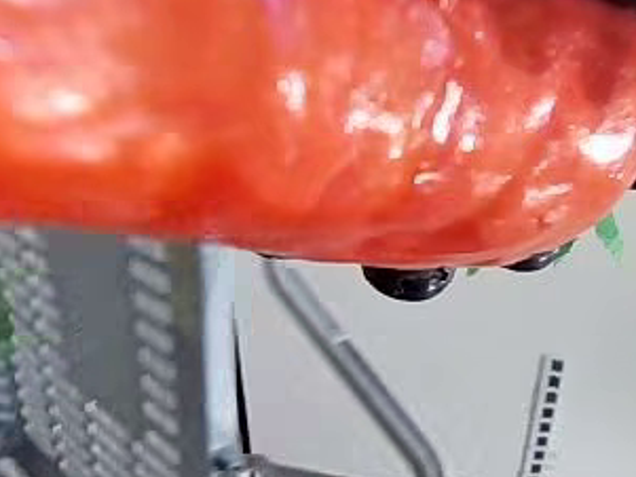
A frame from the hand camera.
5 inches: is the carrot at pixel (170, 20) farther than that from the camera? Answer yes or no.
No
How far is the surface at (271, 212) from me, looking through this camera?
Approximately 2.8 inches
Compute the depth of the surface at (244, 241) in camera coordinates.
Approximately 3.1 inches
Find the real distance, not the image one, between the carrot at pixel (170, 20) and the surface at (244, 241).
Approximately 1.2 inches
